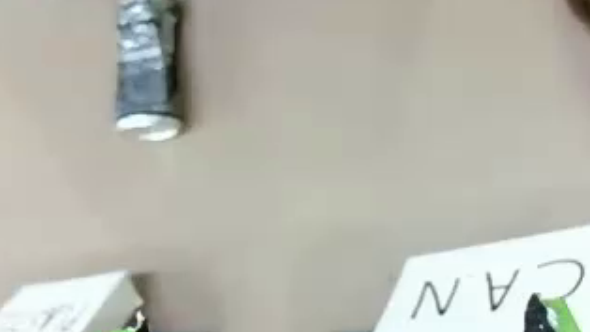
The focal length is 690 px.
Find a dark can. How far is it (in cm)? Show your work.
Location: (151, 15)
Edge pixels: (119, 64), (177, 64)
Apparent size = 177 - 119 = 58 px
Real size ≈ 4.6 cm
Distance = focal length * real size / apparent size = 690 * 4.6 / 58 = 54.7 cm
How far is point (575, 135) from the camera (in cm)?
40.7
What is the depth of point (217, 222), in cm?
51.2
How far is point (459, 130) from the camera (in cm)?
44.1
